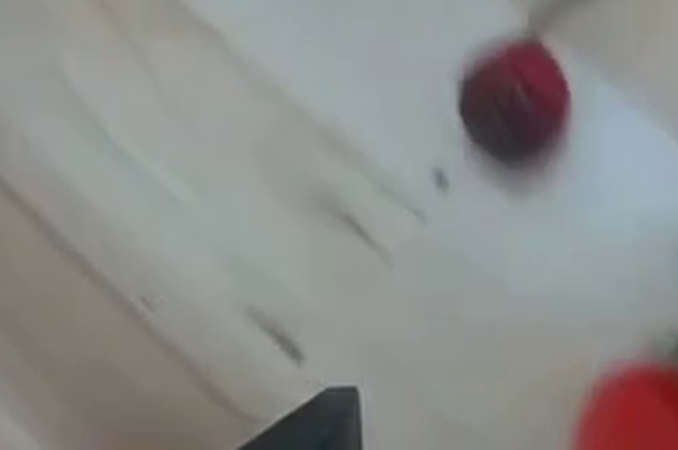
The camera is 0.171 meters above the table.
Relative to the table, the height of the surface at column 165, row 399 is 0.000 meters.
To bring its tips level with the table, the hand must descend 0.060 meters.
